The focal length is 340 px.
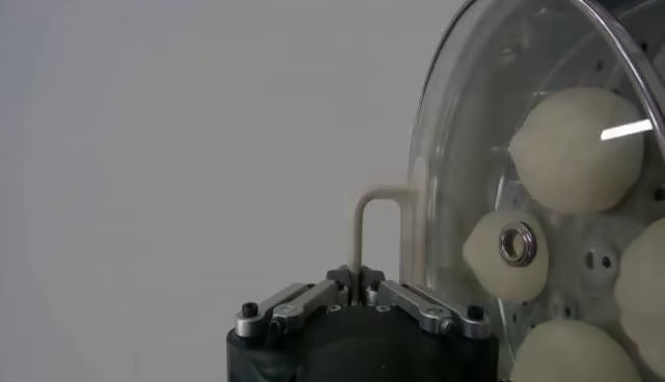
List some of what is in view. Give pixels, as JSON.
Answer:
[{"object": "glass lid", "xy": [473, 166]}]

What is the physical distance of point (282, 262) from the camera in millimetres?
540

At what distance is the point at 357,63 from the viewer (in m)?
0.572

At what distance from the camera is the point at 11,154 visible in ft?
1.794

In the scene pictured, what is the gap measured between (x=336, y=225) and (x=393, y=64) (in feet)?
0.941

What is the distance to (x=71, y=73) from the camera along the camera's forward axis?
555 millimetres

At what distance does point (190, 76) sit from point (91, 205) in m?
0.261

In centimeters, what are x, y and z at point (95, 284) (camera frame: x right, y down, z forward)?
(-37.9, 14.6, 53.5)

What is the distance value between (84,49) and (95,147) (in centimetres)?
16.5

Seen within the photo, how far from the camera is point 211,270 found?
538 millimetres

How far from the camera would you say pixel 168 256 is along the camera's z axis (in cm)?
53.9

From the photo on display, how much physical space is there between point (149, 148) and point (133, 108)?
7.2 centimetres

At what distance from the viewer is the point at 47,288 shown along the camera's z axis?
1.758 ft

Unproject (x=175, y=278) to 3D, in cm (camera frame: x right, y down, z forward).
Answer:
(-25.1, 13.6, 53.6)

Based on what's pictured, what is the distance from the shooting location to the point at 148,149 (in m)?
0.549
